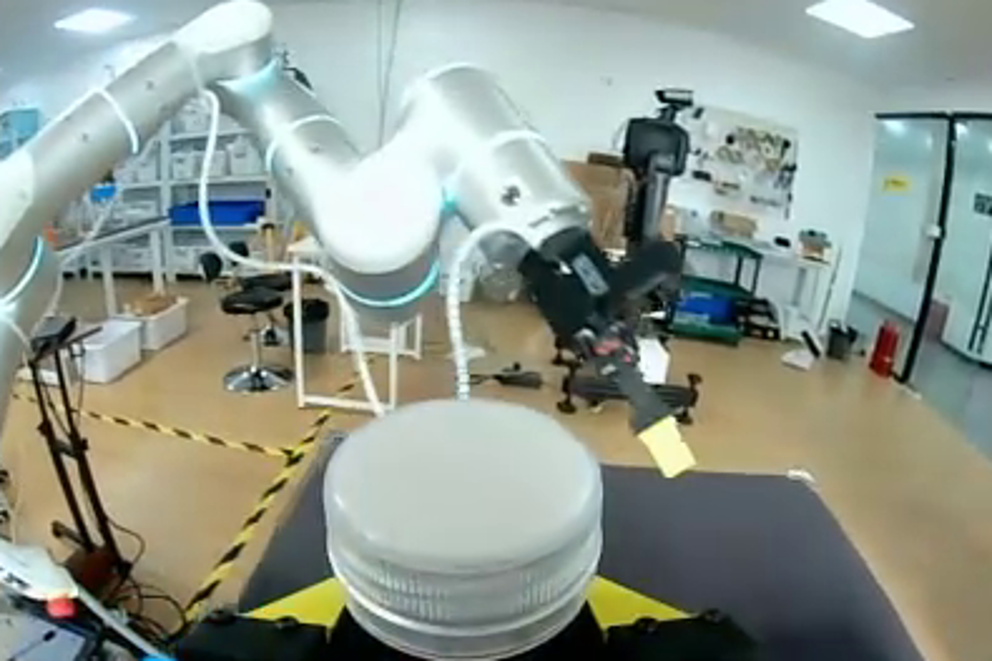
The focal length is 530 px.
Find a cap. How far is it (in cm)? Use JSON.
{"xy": [460, 503], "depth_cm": 7.5}
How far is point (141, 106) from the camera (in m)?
0.424
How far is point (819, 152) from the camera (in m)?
3.825
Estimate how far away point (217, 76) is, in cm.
49.1
